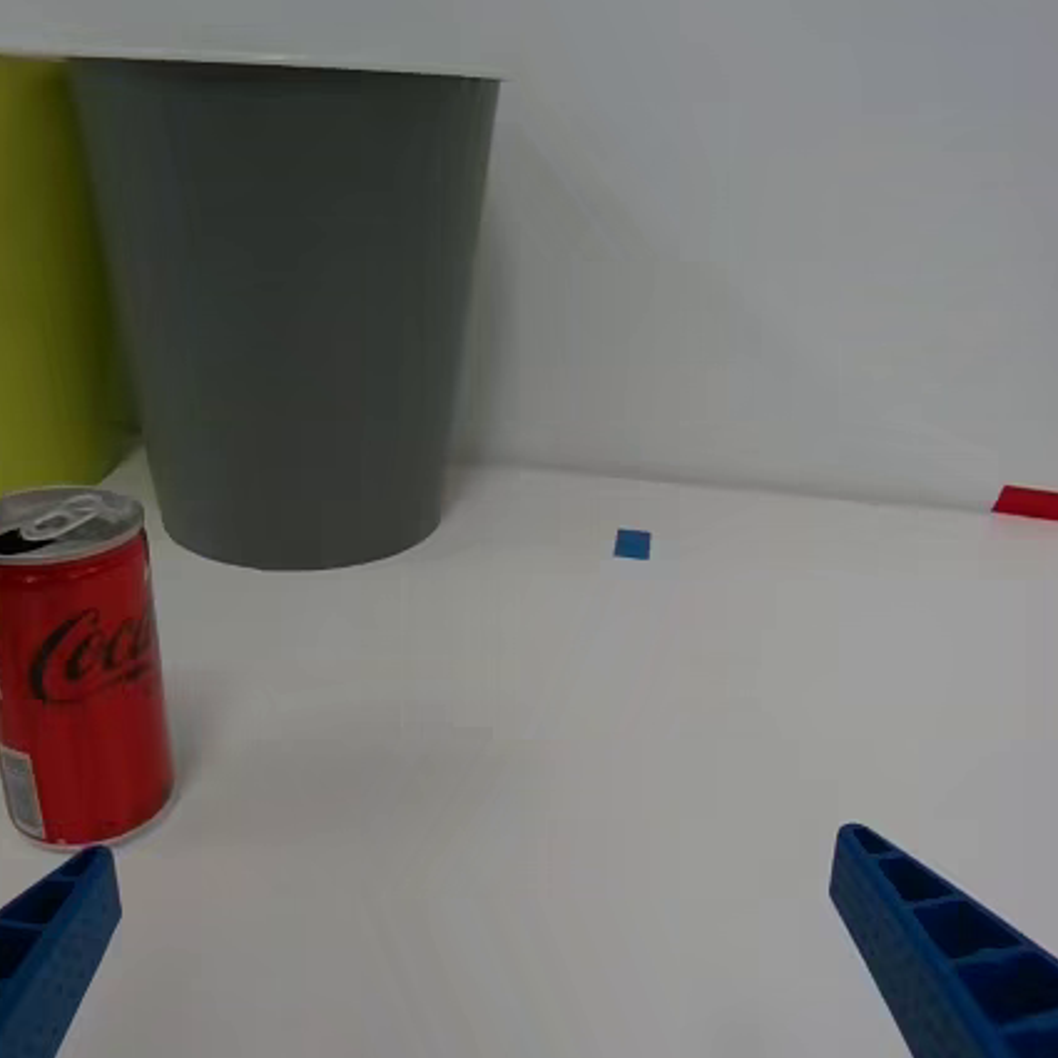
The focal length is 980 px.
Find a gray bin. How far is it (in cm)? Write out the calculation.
Pixel: (292, 299)
Opposite edges: (258, 566), (285, 69)
Size in pixels = sqrt((285 - 258)**2 + (566 - 69)**2) = 498 px
True size ~ 22.4 cm
Depth = focal length * true size / size in pixels = 980 * 22.4 / 498 = 44.1 cm
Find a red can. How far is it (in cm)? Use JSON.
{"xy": [58, 611], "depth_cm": 26.5}
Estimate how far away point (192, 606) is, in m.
0.454
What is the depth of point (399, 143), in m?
0.399
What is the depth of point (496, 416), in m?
0.633
